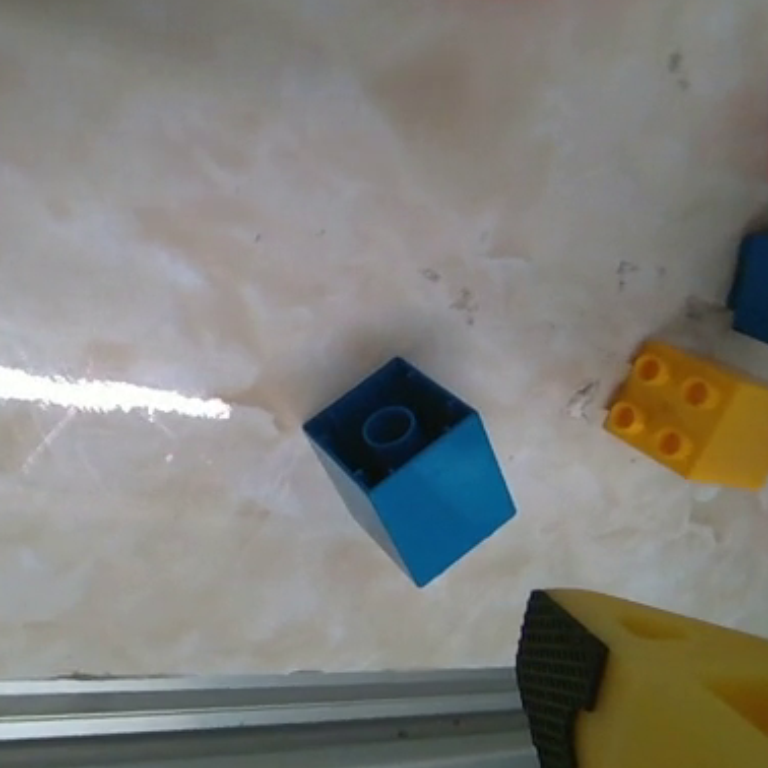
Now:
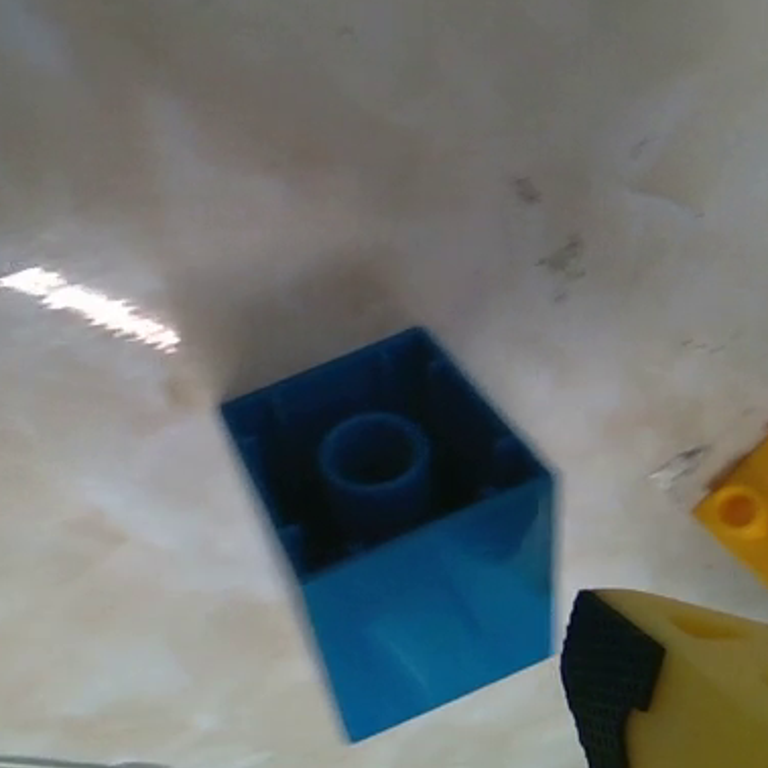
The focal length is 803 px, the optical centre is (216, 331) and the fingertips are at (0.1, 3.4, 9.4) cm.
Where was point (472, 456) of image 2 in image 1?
[437, 413]
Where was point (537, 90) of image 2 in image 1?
[420, 228]
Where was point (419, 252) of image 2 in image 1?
[386, 320]
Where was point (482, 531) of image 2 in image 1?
[451, 448]
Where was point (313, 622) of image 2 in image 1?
[381, 518]
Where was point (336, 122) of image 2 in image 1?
[327, 272]
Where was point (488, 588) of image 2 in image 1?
[467, 477]
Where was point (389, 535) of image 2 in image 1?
[410, 464]
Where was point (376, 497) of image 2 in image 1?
[396, 446]
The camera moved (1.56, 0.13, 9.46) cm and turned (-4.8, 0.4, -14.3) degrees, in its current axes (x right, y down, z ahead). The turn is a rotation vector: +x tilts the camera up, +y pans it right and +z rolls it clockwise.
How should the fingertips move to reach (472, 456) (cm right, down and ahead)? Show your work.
In image 1: (437, 413)
Lens distortion: small
With the camera's turn undone = (437, 413) rotated by (4.8, -0.4, 14.3) degrees = (411, 397)
Parallax in x = 411 − 472 = -61 px
Pixels from centre = 411 − 216 = 195 px
Depth = (focal length × move right − pixels from centre × move ahead) / parallax = (803 × 1.56 − 195 × 9.46) / (-61) = (1252.68 − 1844.7) / (-61) = -592.02 / (-61) = 9.7 cm
Right of the camera = (x − centre x) × depth / focal length = (472 − 216) × 9.7 / 803 = 3.1 cm
Down from the camera = (y − centre y) × depth / focal length = (456 − 331) × 9.7 / 803 = 1.5 cm
Offset = (right, down, depth) − fingertips = (3.1, 1.5, 9.7) − (0.1, 3.4, 9.4) = (3.0, -1.9, 0.3) cm
Would the fingertips close on that exact spot? maybe
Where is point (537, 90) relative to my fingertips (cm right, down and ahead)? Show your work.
In image 1: (420, 228)
Lens distortion: small
With the camera's turn undone = (420, 228) rotated by (4.8, -0.4, 14.3) degrees = (444, 213)
Parallax in y = 213 − 90 = 123 px
Pixels from centre = 213 − 331 = -118 px
Depth = (focal length × move down − pixels from centre × move ahead) / parallax = (803 × 0.13 − (-118) × 9.46) / 123 = (104.39 − (-1116.28)) / 123 = 1220.67 / 123 = 9.9 cm
Right of the camera = (x − centre x) × depth / focal length = (537 − 216) × 9.9 / 803 = 4.0 cm
Down from the camera = (y − centre y) × depth / focal length = (90 − 331) × 9.9 / 803 = -3.0 cm
Offset = (right, down, depth) − fingertips = (4.0, -3.0, 9.9) − (0.1, 3.4, 9.4) = (3.9, -6.4, 0.5) cm
Would the fingertips close on that exact spot? no
